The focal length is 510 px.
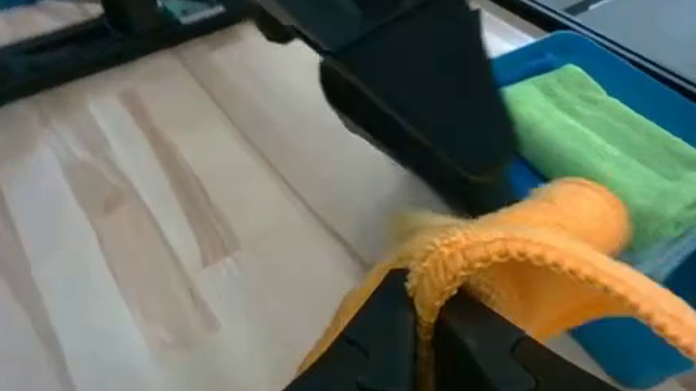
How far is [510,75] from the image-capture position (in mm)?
408

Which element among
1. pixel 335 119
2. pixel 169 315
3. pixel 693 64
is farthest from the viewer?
pixel 693 64

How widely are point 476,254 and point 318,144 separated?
14.32 inches

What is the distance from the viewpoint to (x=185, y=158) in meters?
0.44

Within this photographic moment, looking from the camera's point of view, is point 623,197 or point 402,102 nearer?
point 402,102

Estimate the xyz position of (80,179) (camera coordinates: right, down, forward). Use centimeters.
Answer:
(-21.8, -1.3, 42.9)

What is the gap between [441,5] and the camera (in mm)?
101

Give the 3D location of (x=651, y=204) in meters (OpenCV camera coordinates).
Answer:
(0.189, 0.005, 0.304)

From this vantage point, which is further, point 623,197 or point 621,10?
point 621,10

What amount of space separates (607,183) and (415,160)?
0.746ft

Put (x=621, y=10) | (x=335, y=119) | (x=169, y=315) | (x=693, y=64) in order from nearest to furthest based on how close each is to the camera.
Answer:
(x=169, y=315) → (x=335, y=119) → (x=693, y=64) → (x=621, y=10)

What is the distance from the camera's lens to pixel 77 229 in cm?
39.3

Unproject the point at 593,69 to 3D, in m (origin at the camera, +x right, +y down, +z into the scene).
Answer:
(0.204, -0.105, 0.411)

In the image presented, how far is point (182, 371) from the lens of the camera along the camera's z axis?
312 mm

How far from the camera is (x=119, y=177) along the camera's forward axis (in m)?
0.43

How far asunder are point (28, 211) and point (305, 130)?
228mm

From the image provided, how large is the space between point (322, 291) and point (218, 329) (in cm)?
7.1

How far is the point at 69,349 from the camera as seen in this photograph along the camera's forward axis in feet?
1.07

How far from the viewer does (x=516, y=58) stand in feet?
1.35

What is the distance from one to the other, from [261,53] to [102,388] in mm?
361

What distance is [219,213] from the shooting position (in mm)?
398

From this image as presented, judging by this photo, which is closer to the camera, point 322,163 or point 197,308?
point 197,308

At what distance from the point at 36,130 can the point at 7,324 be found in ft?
0.67
